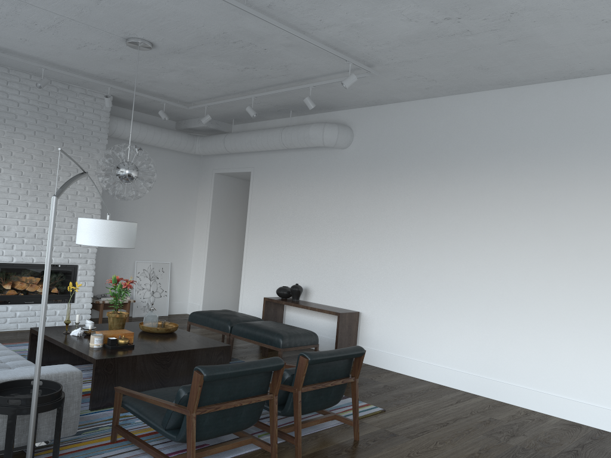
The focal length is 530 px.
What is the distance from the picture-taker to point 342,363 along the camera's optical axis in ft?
12.7

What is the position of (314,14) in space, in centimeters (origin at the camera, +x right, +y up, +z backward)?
(7, 169, -417)

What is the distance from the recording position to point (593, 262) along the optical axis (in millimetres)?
4861

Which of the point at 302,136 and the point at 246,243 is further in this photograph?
the point at 246,243

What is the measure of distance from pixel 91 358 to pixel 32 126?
3875 millimetres

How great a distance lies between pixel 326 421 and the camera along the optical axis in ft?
13.1

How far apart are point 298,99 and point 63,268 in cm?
381

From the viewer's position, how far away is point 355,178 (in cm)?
684

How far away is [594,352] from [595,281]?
64 centimetres

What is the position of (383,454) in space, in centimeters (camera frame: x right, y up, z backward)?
(55, -158, -370)

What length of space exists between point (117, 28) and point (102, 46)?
2.06 feet

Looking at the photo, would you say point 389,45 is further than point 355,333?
No

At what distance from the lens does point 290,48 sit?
4.95 metres

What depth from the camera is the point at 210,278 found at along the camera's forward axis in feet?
29.5

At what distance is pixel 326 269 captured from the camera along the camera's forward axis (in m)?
7.07

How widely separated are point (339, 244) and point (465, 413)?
2776mm

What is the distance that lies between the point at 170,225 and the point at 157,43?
4.16 meters

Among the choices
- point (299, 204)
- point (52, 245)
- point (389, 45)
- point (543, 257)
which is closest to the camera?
point (52, 245)

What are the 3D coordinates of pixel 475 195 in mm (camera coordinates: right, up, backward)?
(1828, 357, -5699)

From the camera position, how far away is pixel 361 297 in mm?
6630

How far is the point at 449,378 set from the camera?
18.8ft

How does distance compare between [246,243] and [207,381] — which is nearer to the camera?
[207,381]

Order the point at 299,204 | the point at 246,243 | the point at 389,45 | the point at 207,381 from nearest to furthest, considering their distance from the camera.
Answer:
the point at 207,381 → the point at 389,45 → the point at 299,204 → the point at 246,243
